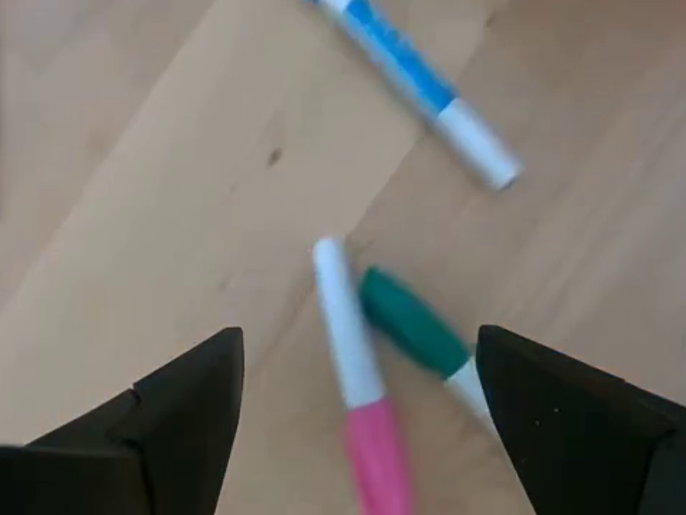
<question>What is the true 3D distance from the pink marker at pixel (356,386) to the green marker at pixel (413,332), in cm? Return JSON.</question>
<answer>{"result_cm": 2.3}</answer>
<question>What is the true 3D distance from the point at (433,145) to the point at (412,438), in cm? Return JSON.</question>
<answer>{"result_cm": 9.1}</answer>
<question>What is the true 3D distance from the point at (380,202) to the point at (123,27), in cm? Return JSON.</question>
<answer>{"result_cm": 11.9}</answer>
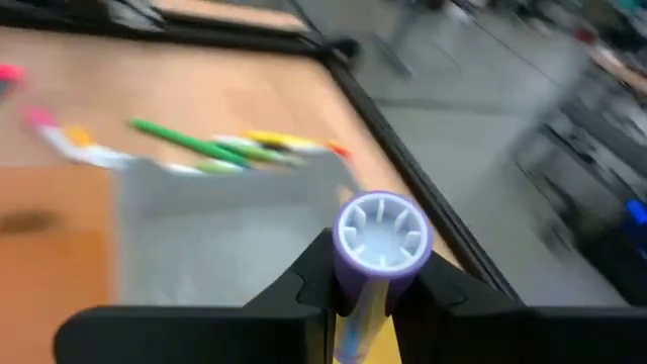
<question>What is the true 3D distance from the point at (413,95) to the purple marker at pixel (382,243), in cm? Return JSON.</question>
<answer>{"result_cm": 274.7}</answer>
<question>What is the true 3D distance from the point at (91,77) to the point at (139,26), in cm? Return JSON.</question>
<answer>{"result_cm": 12.1}</answer>
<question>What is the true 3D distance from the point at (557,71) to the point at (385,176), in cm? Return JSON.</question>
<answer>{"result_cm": 457.7}</answer>
